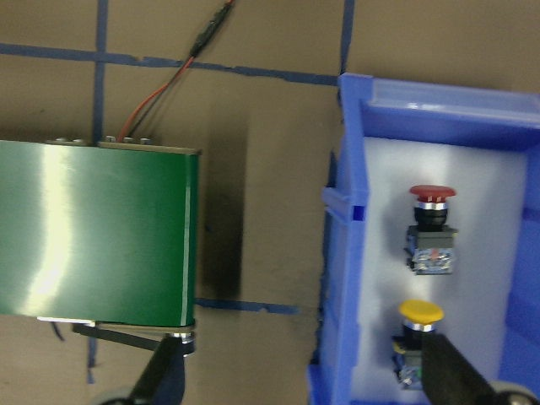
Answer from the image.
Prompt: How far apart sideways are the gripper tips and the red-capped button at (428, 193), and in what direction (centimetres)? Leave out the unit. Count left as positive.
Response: -12.9

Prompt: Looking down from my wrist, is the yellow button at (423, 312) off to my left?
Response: no

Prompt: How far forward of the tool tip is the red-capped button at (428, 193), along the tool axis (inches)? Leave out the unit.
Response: 7.8

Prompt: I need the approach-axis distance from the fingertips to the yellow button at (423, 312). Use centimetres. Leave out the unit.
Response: 21.0

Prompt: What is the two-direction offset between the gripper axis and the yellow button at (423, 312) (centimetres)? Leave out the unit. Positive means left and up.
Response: [-13.3, -6.7]

